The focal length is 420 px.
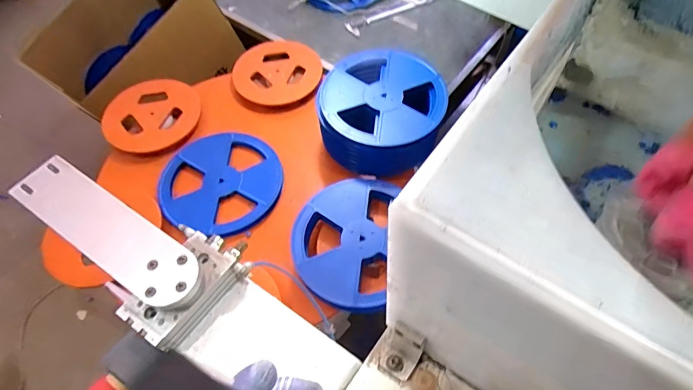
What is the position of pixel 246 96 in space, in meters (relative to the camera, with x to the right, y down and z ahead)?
(-0.294, -0.292, 1.289)

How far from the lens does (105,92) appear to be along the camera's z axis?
4.566 ft

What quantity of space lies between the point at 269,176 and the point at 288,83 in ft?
1.043

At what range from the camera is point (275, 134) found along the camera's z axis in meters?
1.259

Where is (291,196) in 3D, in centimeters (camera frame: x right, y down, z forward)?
(-14.2, 0.5, 111.0)

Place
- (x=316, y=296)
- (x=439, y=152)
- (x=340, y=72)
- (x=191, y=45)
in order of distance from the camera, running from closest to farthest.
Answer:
(x=439, y=152)
(x=316, y=296)
(x=340, y=72)
(x=191, y=45)

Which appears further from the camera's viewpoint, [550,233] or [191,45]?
[191,45]

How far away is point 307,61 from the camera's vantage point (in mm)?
1276

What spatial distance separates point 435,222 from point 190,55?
1464 millimetres

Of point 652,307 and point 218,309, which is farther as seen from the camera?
point 218,309

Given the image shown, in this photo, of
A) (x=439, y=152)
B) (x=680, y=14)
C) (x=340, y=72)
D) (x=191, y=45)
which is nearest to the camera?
(x=439, y=152)

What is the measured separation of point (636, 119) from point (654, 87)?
0.060 metres

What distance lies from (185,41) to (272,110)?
16.59 inches

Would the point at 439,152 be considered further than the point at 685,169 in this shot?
No

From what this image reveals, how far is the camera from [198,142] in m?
1.212

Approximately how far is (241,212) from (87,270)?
377mm

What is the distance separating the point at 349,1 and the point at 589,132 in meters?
1.180

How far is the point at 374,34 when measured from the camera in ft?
4.872

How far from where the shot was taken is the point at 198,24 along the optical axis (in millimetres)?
1438

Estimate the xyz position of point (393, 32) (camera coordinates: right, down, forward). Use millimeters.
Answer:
(167, -565, 1480)

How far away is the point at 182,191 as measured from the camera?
116.7 centimetres

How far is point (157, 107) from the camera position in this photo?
126.2 centimetres

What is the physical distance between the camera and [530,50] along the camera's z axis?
322mm
